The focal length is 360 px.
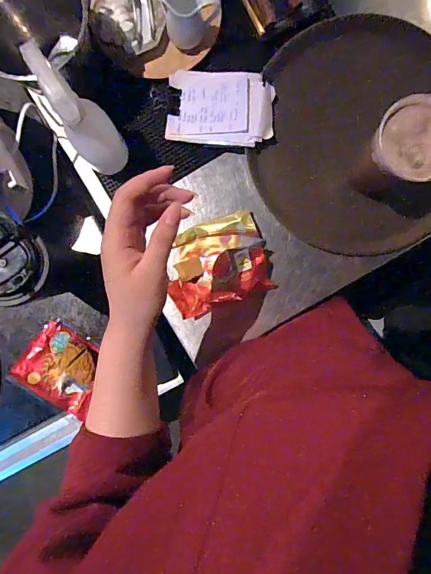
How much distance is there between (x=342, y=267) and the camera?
1.928 ft

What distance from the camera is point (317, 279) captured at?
0.589 metres

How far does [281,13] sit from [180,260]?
1.331 feet

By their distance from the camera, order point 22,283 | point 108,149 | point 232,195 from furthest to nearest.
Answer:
point 232,195, point 108,149, point 22,283

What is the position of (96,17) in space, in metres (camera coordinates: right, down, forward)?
(-0.172, -0.389, 0.525)

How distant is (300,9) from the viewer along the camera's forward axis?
55.6 cm

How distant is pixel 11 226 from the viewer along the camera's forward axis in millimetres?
388

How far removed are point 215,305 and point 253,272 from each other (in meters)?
0.081

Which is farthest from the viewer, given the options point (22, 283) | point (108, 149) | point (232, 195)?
point (232, 195)

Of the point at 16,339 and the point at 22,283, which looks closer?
the point at 22,283

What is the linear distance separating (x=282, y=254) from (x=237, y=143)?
0.183m

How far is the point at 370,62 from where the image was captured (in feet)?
1.859

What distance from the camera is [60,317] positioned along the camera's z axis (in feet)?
1.936

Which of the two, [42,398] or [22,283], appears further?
[42,398]

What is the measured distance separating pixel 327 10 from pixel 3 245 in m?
0.575

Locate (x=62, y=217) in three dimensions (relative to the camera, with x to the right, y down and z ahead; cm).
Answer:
(-25.1, -11.4, 59.8)

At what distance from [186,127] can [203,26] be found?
0.496 feet

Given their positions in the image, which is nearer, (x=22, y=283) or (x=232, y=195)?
(x=22, y=283)

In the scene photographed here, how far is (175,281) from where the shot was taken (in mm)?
574

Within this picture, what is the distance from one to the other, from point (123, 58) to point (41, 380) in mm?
514

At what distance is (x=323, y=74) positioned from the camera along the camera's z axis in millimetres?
570

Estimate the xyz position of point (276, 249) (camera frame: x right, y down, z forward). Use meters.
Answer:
(0.097, -0.060, 0.584)

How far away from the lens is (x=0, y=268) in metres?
0.388
